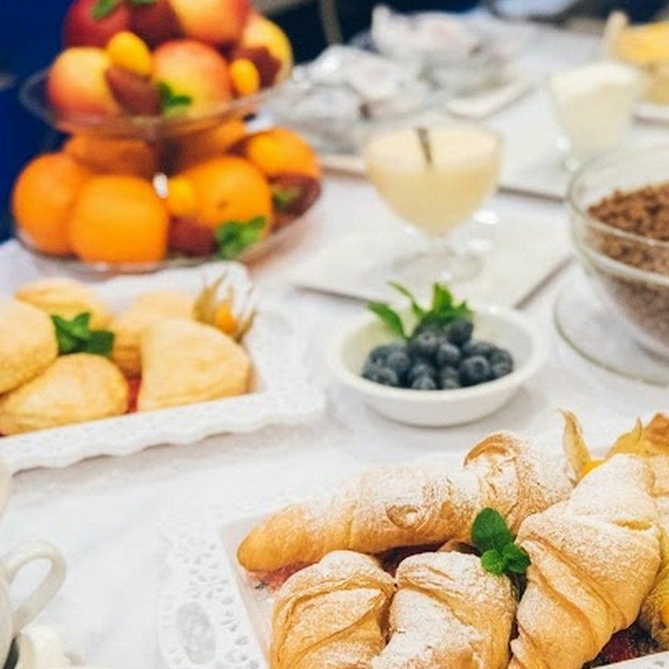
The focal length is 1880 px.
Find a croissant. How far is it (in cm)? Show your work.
Pixel: (409, 507)
Edge pixels: (237, 551), (559, 466)
Span in the image = sqrt((559 - 237)^2 + (551 - 466)^2) = 333 px
Actual span ≈ 14.7 cm
Depth = focal length * actual span / span in the image = 1880 * 14.7 / 333 = 83.0 cm
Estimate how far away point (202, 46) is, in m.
1.223
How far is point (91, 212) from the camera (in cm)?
118.8
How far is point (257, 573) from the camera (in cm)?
84.8
